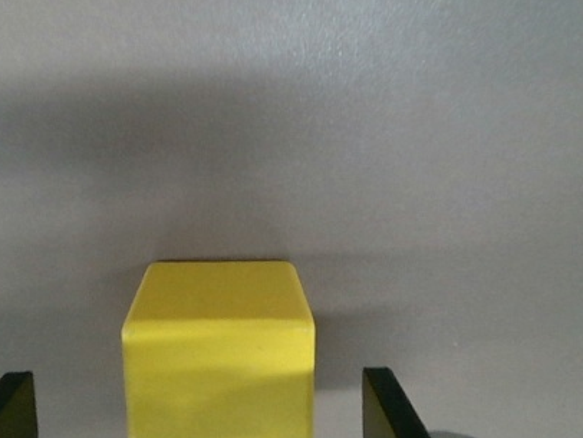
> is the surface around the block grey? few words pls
Yes, it's grey
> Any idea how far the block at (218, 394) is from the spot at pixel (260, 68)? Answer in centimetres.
9.7
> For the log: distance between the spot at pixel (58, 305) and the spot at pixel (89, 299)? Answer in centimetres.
1.1
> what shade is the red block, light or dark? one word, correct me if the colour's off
Yellow
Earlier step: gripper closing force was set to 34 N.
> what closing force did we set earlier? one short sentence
The closing force was set to 34 N.
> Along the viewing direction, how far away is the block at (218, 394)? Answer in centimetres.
14.8
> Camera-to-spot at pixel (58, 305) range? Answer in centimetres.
18.4
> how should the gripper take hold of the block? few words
Grip two opposite flat sides
